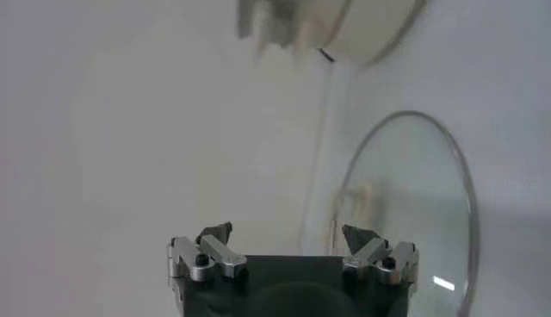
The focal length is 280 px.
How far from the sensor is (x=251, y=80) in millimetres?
681

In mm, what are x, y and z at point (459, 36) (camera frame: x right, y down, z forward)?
(177, -119, 272)

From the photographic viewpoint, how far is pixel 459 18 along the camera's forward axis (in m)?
0.276

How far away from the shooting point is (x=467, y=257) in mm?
222

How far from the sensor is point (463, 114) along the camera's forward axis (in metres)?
0.251

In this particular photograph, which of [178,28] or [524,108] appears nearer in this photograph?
[524,108]

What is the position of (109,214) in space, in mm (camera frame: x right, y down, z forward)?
(-372, 122, 625)

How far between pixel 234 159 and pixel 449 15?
494 mm

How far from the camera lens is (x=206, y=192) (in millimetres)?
658

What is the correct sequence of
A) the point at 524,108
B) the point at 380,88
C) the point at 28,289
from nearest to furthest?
the point at 524,108, the point at 380,88, the point at 28,289

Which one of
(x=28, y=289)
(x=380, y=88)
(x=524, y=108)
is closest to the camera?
(x=524, y=108)

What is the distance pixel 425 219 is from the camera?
0.275 metres

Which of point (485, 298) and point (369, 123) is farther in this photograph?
point (369, 123)

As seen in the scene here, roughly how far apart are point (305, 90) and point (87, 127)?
1.662 ft

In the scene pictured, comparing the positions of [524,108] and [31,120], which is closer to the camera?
[524,108]

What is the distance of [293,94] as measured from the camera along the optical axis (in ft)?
2.279

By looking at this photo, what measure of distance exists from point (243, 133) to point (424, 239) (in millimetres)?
481

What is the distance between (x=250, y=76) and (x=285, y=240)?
0.404 metres

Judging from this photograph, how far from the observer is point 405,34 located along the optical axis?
0.369 metres

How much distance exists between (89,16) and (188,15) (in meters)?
0.220

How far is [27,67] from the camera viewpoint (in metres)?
0.610

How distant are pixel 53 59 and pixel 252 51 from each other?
442 millimetres

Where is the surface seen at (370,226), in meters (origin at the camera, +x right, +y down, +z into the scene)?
(0.125, 0.089, 0.376)
